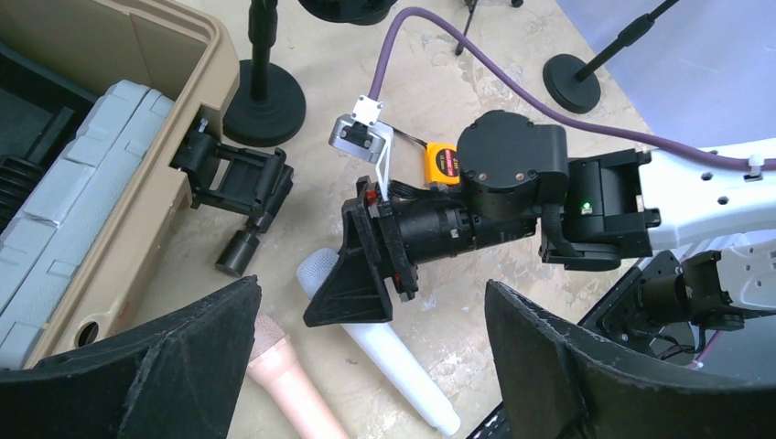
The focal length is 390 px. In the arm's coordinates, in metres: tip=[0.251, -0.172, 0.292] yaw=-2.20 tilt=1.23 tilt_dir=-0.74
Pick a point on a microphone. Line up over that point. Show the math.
Microphone: pixel (375, 337)
Where the gripper would land: (299, 343)
Gap right in the picture: about 0.063 m
Gap up in the picture: about 0.002 m
Picture right, in the arm's axes = (cos(yaw), sin(yaw)) = (cos(-2.20), sin(-2.20)) = (-0.589, -0.808)
Picture up, in the arm's axes = (-sin(yaw), cos(yaw)) = (0.808, -0.589)
Move = gap right * picture right + gap up * picture up = 0.063 * (-0.589, -0.808) + 0.002 * (0.808, -0.589) = (-0.035, -0.052) m
Goal = tip + move = (0.251, -0.172) + (-0.035, -0.052) = (0.216, -0.224) m
Distance to move = sqrt((-0.035)^2 + (-0.052)^2) = 0.063 m
Lined up before the move (within 0.02 m)? 0.063 >= 0.02, so no
